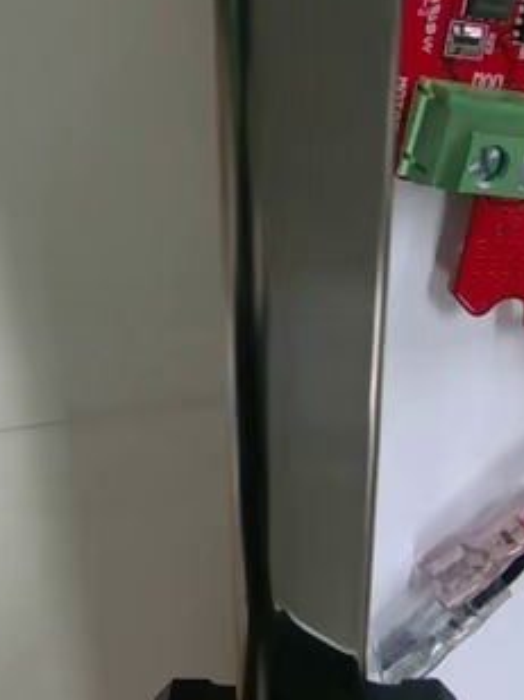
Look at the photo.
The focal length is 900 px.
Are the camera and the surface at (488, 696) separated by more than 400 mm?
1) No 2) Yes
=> 1
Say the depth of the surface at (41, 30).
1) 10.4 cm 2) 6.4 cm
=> 1
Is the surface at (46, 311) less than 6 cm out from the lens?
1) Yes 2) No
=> 2
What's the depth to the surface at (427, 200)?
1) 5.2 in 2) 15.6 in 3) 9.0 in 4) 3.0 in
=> 1
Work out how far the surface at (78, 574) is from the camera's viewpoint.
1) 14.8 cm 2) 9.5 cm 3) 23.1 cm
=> 1
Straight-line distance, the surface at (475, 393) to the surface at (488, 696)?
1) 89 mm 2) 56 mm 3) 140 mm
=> 1
